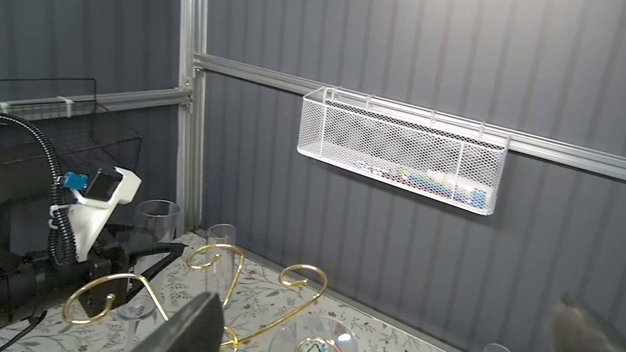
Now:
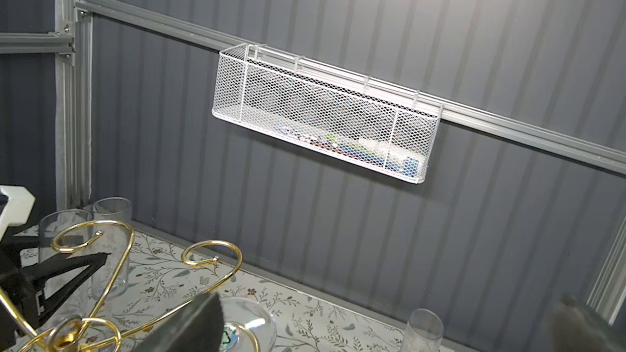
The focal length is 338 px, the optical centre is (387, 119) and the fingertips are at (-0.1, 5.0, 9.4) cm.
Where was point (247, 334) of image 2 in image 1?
[334, 348]
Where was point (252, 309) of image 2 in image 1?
[334, 328]
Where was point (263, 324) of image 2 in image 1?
[349, 339]
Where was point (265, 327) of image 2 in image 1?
[350, 342]
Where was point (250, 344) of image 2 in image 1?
out of view
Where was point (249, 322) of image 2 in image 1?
[337, 336]
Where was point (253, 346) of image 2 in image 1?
out of view
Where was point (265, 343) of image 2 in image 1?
out of view
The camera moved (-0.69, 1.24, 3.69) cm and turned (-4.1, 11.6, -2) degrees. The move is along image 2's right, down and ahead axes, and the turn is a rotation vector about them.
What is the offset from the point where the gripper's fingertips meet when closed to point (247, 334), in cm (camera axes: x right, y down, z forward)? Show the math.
Match in image 1: (334, 348)
Lens distortion: small, but non-square pixels can throw off triangulation
Depth ~ 24.0 cm
Right of the camera ~ -9.9 cm
Down from the camera ~ 14.3 cm
Offset = (right, down, depth) - fingertips = (-9.9, 14.3, 24.0) - (-0.1, 5.0, 9.4) = (-9.8, 9.3, 14.6) cm
Between the fingers? no
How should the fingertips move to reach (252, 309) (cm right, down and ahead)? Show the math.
Match in image 1: (334, 328)
Lens distortion: small
With the camera's turn undone = (334, 328) rotated by (4.1, -11.6, 2) degrees = (257, 303)
Parallax in y = 303 - 309 = -6 px, too small to triangulate
Depth ~ 26.6 cm
Right of the camera ~ -10.7 cm
Down from the camera ~ 14.0 cm
Offset = (right, down, depth) - fingertips = (-10.7, 14.0, 26.6) - (-0.1, 5.0, 9.4) = (-10.6, 9.0, 17.2) cm
Between the fingers? no
